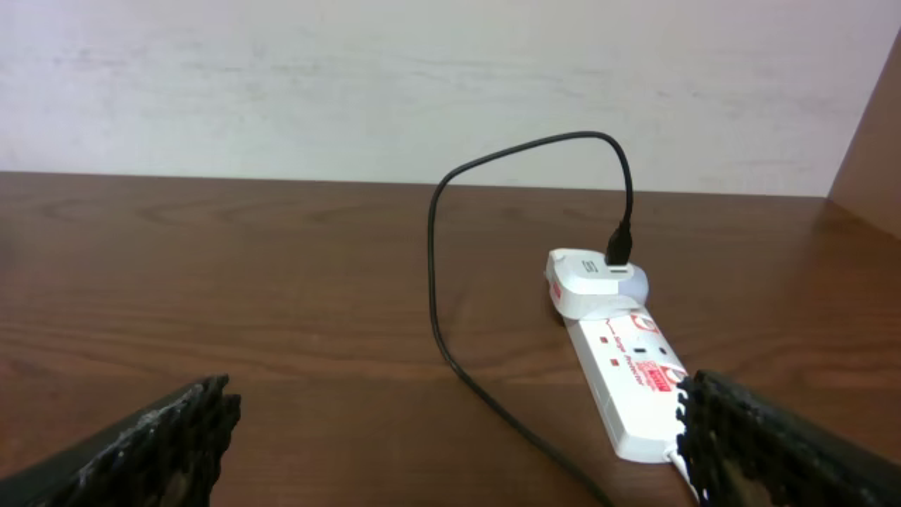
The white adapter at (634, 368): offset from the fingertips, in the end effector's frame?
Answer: 12.1cm right / 12.0cm down / 16.6cm forward
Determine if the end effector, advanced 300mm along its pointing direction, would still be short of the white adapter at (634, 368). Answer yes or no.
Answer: no
